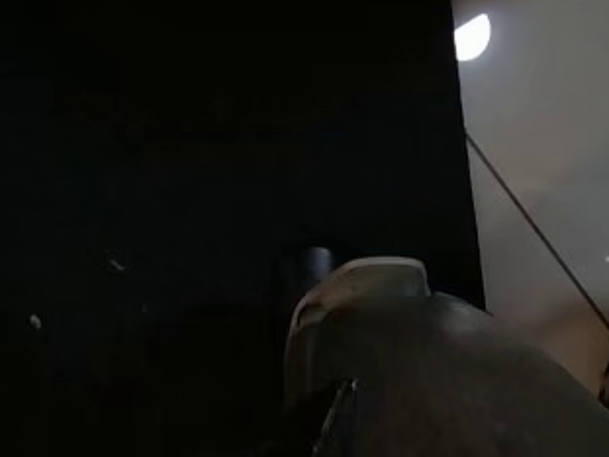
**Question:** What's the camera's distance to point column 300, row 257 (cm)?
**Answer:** 61.1 cm

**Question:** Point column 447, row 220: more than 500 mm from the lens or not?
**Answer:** yes

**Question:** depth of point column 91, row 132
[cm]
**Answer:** 59.4 cm

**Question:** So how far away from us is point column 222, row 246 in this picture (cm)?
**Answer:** 60.9 cm

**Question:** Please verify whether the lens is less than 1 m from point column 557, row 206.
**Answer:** yes

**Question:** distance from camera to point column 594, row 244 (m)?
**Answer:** 0.629 m

